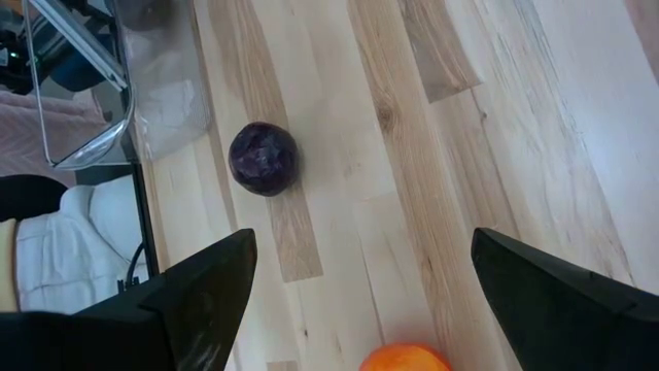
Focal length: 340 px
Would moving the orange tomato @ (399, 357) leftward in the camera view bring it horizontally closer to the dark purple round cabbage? yes
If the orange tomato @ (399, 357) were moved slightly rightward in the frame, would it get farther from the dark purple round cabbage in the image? yes
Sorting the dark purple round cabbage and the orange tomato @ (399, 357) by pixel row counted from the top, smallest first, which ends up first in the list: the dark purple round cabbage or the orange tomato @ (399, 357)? the dark purple round cabbage
